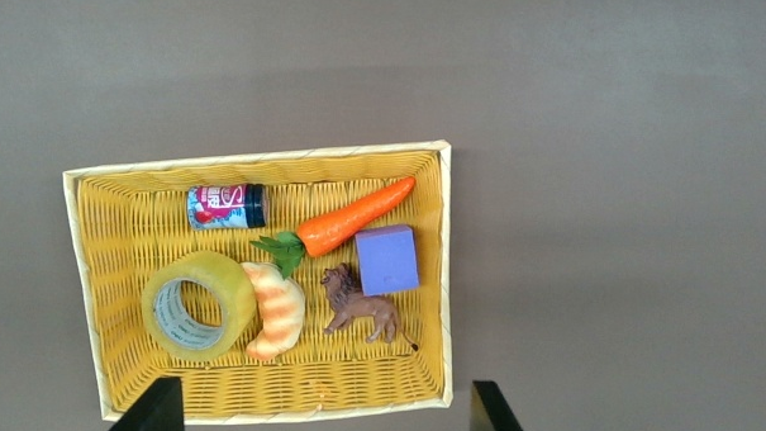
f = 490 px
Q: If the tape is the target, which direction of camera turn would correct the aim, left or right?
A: left
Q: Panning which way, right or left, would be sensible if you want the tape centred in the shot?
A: left
